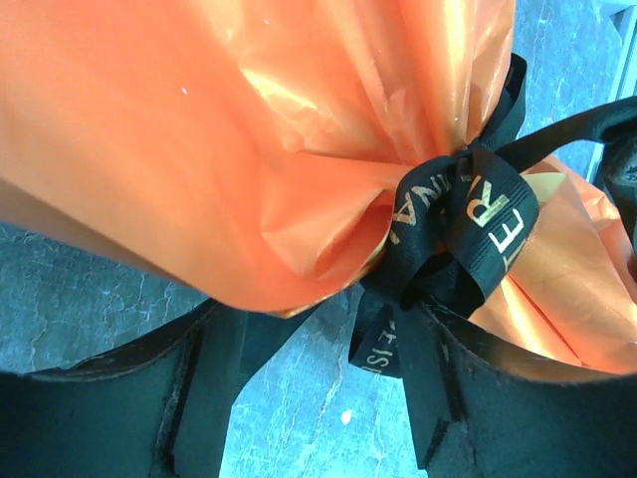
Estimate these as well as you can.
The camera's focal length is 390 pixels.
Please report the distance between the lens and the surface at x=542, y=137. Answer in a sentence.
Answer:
The surface at x=542, y=137 is at a depth of 11 cm.
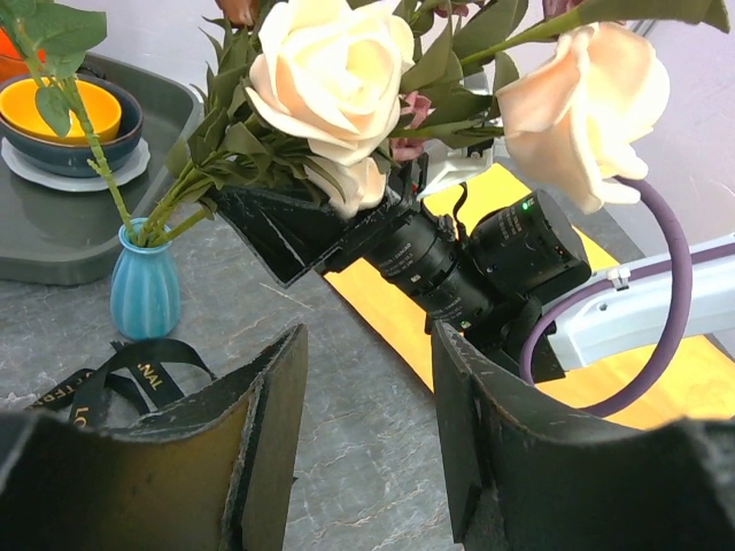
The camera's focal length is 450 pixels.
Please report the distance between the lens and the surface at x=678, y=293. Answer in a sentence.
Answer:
The surface at x=678, y=293 is at a depth of 26 cm.
